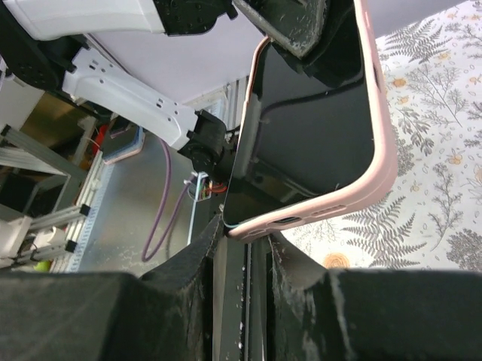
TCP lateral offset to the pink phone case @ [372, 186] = 44 mm to the right
